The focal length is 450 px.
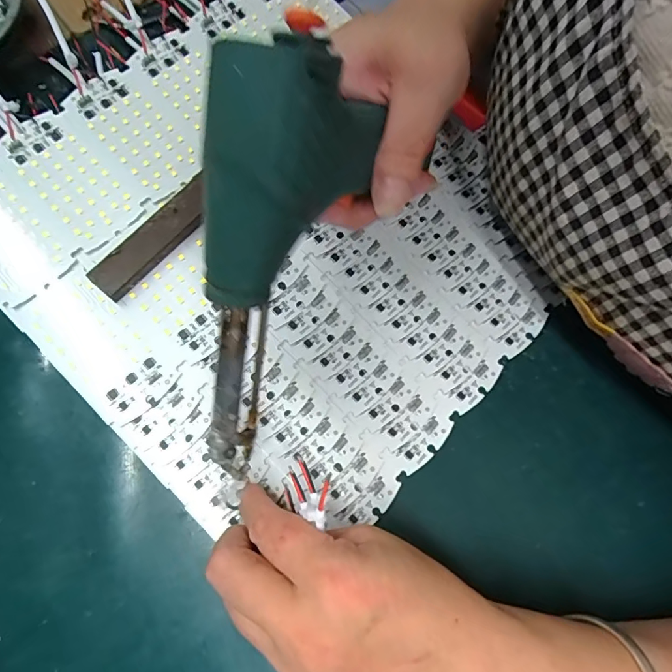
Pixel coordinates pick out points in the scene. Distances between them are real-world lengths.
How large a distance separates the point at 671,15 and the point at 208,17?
26.5cm

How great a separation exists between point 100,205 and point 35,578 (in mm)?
215

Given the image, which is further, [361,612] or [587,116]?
[587,116]

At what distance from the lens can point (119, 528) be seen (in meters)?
0.241

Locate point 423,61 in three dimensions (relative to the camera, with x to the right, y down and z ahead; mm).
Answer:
(34, -109, 191)

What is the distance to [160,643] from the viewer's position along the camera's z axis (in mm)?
223

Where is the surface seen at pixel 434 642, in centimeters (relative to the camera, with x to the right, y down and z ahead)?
(3.8, 12.2, 17.6)

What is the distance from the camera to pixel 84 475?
0.249 metres

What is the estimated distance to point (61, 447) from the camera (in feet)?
0.830

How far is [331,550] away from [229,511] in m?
0.085

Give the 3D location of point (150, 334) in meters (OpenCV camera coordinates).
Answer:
(-0.106, 0.000, 0.248)

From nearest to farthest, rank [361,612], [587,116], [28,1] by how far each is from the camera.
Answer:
[361,612]
[587,116]
[28,1]

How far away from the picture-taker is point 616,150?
20.3 cm

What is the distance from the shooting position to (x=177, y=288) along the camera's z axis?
25.8 centimetres

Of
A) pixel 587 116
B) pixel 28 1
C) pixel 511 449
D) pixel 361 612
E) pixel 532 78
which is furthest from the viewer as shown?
pixel 28 1

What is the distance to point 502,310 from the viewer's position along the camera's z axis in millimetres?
307

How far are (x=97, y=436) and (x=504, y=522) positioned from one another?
24.5 centimetres

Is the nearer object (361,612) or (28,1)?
(361,612)

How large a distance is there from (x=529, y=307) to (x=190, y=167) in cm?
23.6

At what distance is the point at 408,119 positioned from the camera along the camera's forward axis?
194 millimetres

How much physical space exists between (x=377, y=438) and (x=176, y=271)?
0.155 meters

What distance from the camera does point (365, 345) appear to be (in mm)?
280

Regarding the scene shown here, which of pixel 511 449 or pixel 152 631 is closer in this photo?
pixel 152 631
